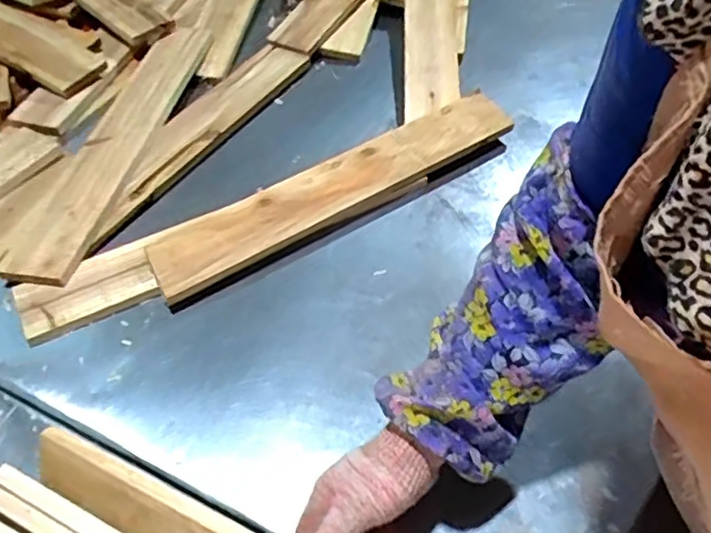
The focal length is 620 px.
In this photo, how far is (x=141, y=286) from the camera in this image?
2.258ft

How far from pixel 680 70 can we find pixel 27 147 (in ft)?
2.649

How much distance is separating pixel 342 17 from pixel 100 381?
2.167 feet

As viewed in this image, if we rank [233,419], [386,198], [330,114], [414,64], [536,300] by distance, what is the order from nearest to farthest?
[536,300]
[233,419]
[386,198]
[414,64]
[330,114]

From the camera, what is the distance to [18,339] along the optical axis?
65.9 centimetres

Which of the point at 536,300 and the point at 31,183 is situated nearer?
the point at 536,300

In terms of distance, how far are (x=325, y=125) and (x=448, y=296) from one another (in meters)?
0.396

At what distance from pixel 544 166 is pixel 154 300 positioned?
1.480ft

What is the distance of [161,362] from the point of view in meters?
0.638

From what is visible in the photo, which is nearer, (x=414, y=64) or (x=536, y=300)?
(x=536, y=300)

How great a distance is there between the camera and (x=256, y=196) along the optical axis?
0.737 m

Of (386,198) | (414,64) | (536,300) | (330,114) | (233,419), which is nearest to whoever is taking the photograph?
(536,300)

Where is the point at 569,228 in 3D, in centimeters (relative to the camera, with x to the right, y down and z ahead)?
(14.1, -2.5, 40.7)

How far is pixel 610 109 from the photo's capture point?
33.7 cm

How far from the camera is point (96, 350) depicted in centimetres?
64.7

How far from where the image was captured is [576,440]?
22.67 inches

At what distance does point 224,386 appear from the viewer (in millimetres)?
617

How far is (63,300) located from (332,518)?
399 millimetres

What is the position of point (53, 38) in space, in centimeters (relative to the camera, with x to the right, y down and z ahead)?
(-46.0, -34.7, 93.9)

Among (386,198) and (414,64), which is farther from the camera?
(414,64)

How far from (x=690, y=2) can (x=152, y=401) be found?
1.789 ft

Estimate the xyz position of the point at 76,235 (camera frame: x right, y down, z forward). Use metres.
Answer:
(-0.326, -0.036, 0.721)

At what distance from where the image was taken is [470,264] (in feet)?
2.294
